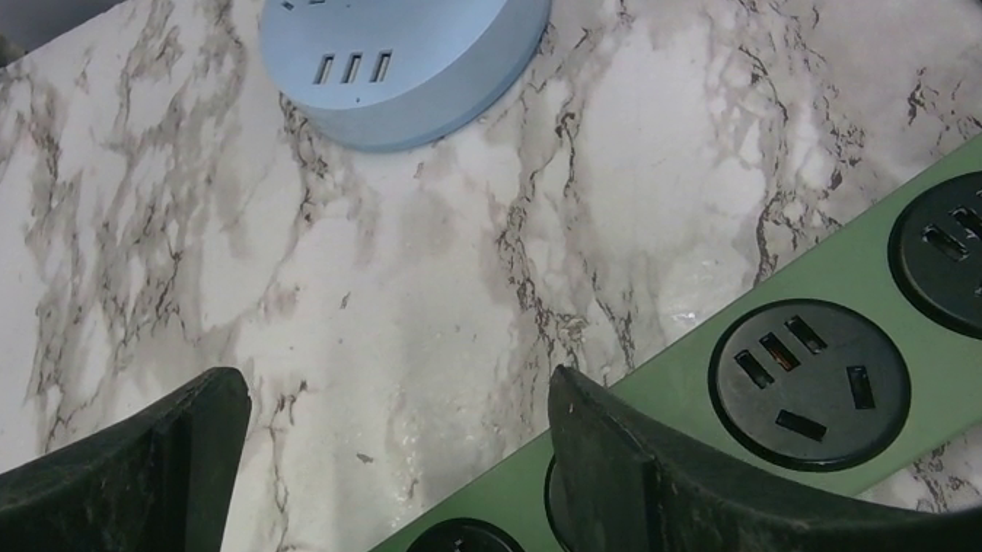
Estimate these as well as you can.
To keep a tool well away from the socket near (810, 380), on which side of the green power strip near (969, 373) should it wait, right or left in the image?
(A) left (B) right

(B)

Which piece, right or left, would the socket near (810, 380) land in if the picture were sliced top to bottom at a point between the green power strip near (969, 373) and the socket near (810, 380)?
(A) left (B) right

(A)

